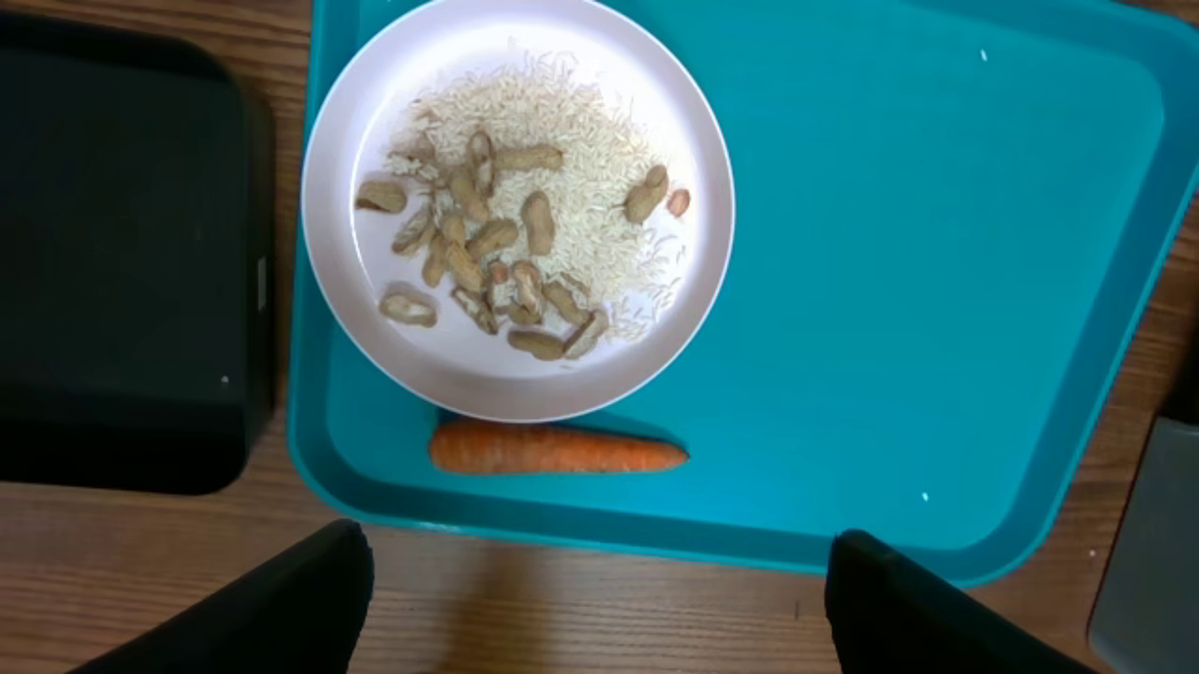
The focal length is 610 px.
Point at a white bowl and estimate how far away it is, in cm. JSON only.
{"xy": [459, 366], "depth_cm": 29.4}
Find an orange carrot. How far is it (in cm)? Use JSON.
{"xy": [476, 448], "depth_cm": 28.6}
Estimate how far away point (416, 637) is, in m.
0.343
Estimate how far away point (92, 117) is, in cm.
25.4
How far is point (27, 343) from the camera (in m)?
0.277
